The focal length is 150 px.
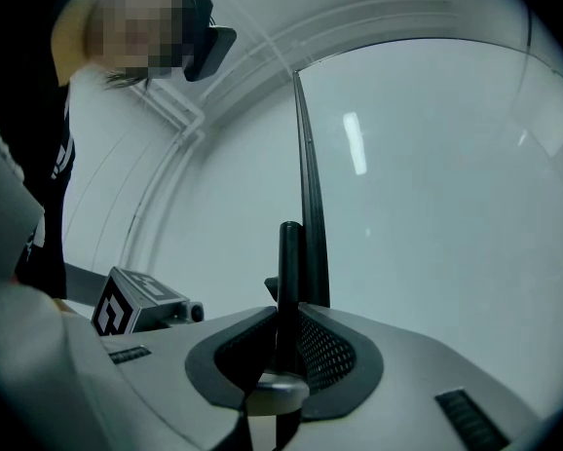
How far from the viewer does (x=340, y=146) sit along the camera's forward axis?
58.6 centimetres

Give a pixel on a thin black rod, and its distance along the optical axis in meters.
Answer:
(289, 266), 0.109 meters

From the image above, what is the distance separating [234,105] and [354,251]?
234.5 cm

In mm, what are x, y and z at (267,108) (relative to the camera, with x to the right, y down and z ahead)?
(-157, -1206, 1306)

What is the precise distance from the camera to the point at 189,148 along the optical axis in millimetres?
1541

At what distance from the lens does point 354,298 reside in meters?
0.37

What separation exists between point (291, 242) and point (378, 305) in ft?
1.26

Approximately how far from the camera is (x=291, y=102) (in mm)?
1067

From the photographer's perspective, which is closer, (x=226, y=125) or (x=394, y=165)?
(x=394, y=165)

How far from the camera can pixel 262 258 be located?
61.7cm

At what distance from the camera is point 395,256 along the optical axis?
0.34 m

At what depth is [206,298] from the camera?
0.74 metres

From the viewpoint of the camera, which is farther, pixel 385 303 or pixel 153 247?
pixel 153 247

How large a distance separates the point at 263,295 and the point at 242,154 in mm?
1073

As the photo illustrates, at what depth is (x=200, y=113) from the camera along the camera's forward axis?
4.317ft

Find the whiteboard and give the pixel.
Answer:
(433,178)

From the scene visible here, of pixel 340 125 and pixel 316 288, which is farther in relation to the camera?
pixel 340 125

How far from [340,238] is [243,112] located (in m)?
2.19

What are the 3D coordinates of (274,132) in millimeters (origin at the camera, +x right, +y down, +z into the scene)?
(-58, -677, 986)
